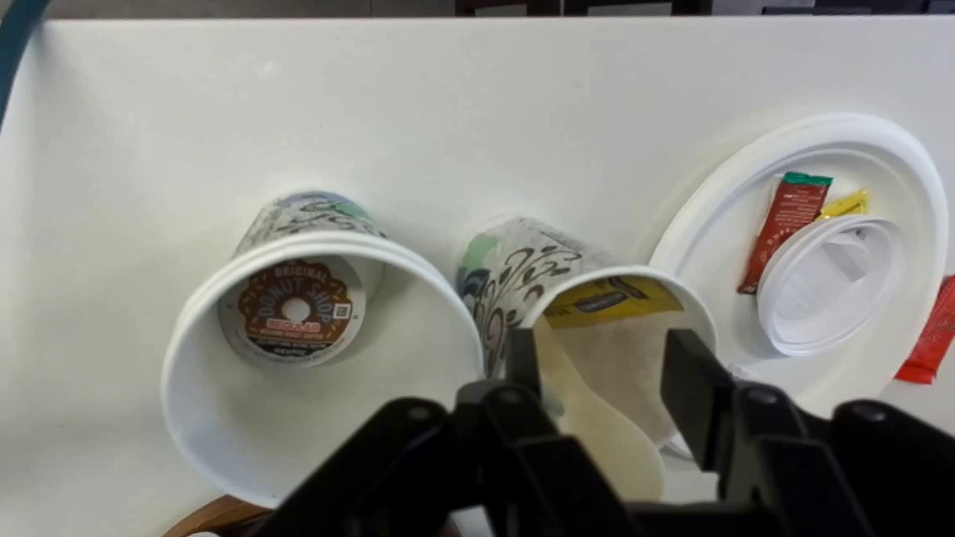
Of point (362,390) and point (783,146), point (783,146) is lower.
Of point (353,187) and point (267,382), point (353,187) is lower.
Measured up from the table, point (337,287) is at 0.064 m.
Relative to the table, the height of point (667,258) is 0.015 m.
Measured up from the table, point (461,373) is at 0.112 m.
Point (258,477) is 0.115 m above the table.
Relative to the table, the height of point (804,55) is 0.000 m.
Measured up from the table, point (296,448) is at 0.099 m.
